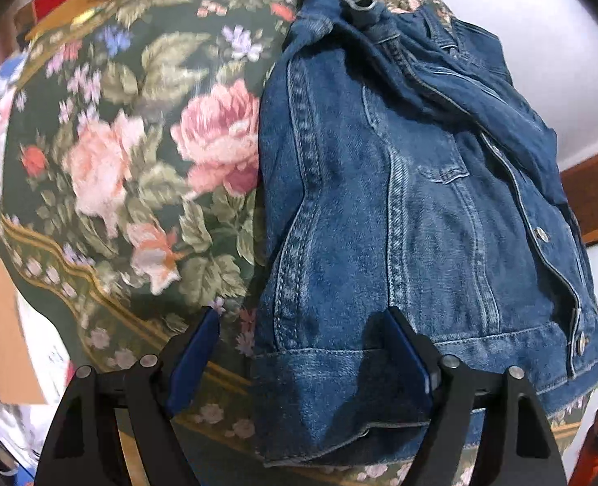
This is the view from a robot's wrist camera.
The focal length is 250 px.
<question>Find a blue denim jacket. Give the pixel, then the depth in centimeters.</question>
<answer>[402, 210], 13.1 centimeters</answer>
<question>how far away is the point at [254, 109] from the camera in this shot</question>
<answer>11.0 centimeters.</answer>
